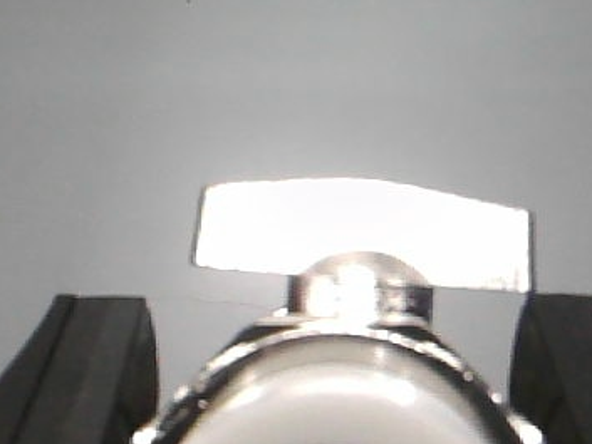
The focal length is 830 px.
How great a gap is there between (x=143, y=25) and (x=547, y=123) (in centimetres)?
79.9

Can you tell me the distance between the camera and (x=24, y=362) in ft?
0.341

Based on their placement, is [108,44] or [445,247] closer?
[445,247]

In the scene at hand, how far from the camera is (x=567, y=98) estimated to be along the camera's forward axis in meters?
1.521

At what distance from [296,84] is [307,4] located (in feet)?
0.717

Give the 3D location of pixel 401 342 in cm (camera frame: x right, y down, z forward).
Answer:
(1.4, 1.6, 11.1)

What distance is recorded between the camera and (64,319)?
0.365 ft

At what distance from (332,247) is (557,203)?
1.292 meters

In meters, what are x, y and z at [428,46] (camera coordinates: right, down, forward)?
(0.259, -0.343, 1.586)

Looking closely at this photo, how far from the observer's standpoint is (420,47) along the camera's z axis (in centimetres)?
158.5

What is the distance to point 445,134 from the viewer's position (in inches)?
57.87

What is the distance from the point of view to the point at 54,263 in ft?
4.422

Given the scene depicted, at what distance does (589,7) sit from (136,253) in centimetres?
103.9

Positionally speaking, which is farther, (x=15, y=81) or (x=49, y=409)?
(x=15, y=81)

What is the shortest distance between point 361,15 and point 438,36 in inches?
6.27

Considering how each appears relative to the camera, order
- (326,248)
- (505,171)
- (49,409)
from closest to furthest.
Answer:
1. (49,409)
2. (326,248)
3. (505,171)

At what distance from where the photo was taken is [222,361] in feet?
0.361

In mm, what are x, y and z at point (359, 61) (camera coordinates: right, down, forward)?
(121, -307, 1558)

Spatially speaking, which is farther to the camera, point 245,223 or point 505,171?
point 505,171

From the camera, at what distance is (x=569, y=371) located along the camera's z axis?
0.330ft

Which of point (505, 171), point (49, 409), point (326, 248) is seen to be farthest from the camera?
point (505, 171)

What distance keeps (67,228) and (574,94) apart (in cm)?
93.6

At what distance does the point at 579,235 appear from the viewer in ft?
4.487
